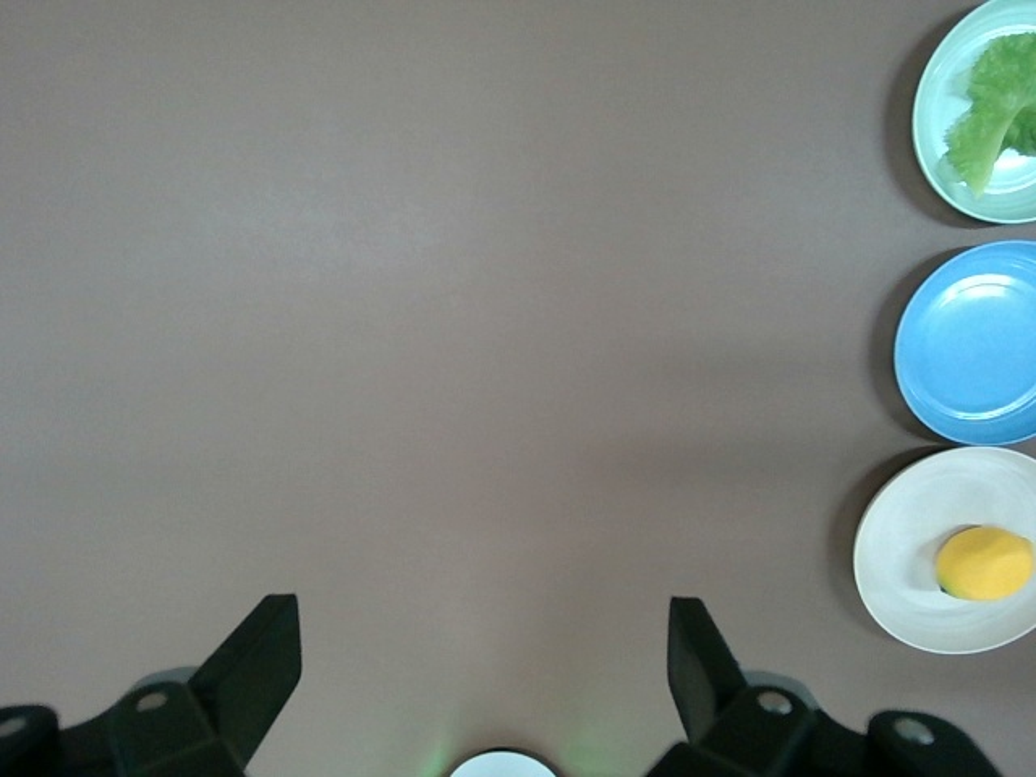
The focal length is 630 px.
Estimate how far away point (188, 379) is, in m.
0.652
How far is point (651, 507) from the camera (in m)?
0.663
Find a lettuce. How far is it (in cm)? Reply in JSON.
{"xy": [997, 104], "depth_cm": 56.6}
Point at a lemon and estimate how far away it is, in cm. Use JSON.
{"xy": [985, 565], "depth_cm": 60.9}
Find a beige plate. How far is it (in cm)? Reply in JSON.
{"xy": [891, 559], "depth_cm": 65.3}
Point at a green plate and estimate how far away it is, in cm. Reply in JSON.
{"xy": [938, 122], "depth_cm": 57.9}
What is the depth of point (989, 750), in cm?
70.3
